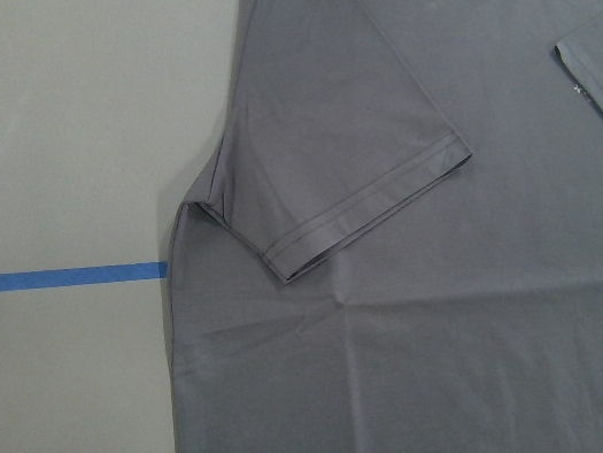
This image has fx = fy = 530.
> closer one? the spot at pixel [203, 164] / the spot at pixel [527, 61]
spot at pixel [203, 164]
> Find the distance between the spot at pixel [25, 22] and the camera. Use cm. Roughly is fine.
36
> How far away does the spot at pixel [502, 20] sit from the point where this was shot? Use cm. Roughly is fine.
43
> How far away does the spot at pixel [573, 22] sit from the point where this was shot? Use cm. Roughly is fine.
44
> distance camera the spot at pixel [594, 133]
Use cm. Roughly is fine.
41
